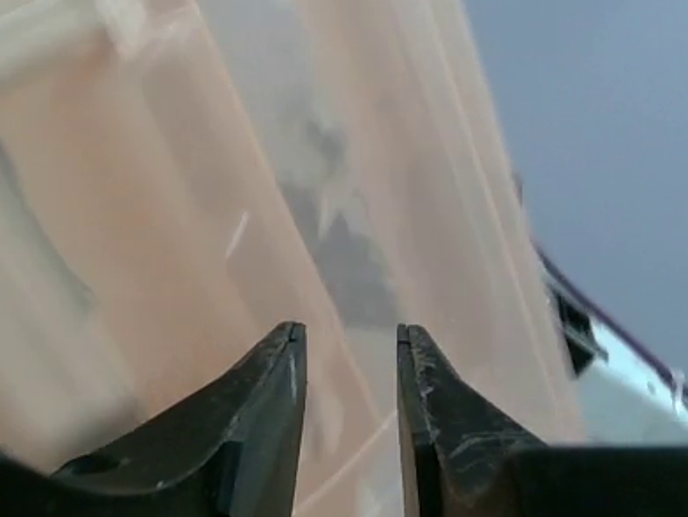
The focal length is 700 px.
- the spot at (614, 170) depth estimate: 652 millimetres
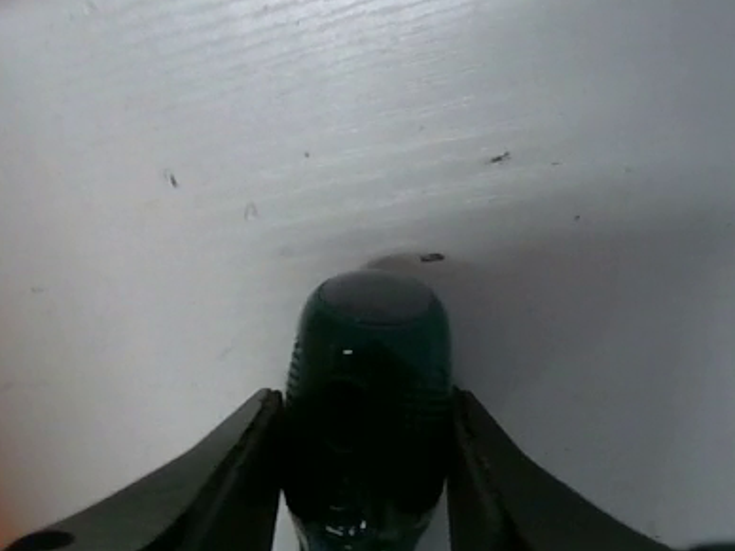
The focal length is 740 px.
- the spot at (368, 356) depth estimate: 114 millimetres
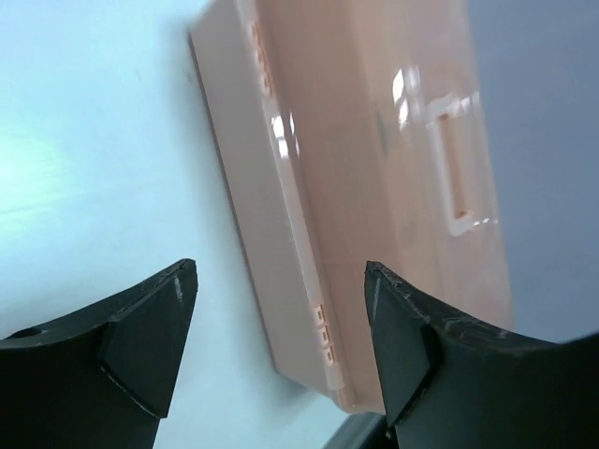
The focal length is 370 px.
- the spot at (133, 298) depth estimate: 100 millimetres
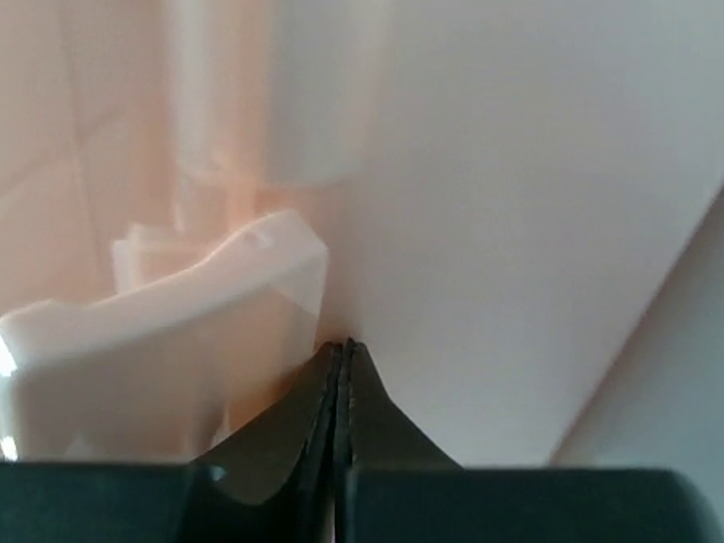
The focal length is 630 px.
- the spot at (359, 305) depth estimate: 159 millimetres
